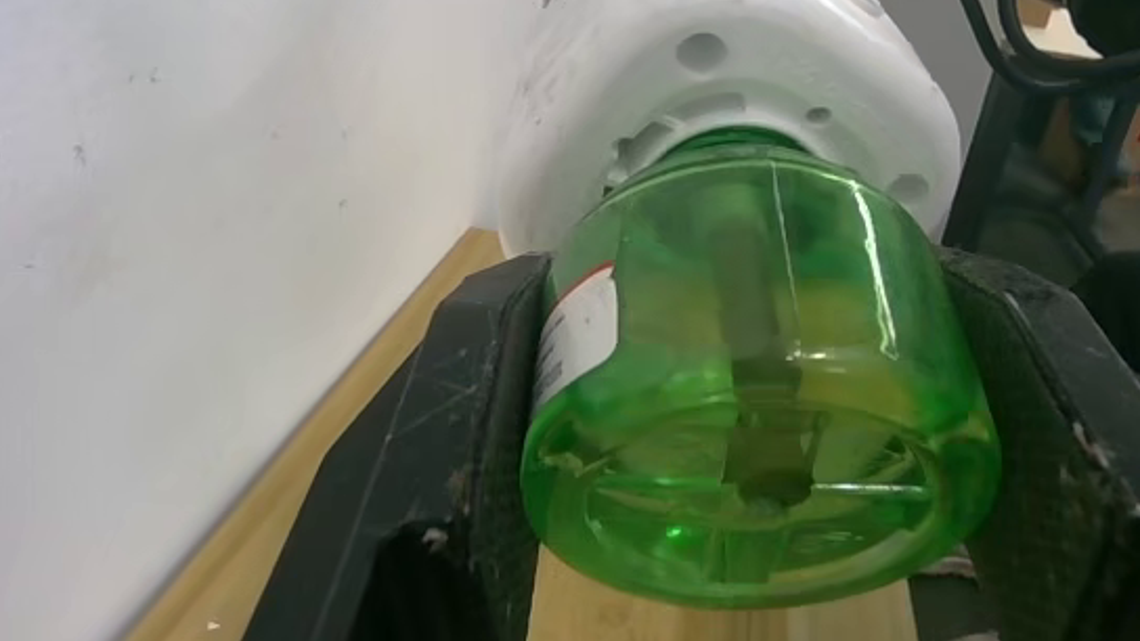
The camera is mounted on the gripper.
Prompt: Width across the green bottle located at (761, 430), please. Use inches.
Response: 1.5 in

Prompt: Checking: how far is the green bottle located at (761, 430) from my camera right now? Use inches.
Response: 2.6 in

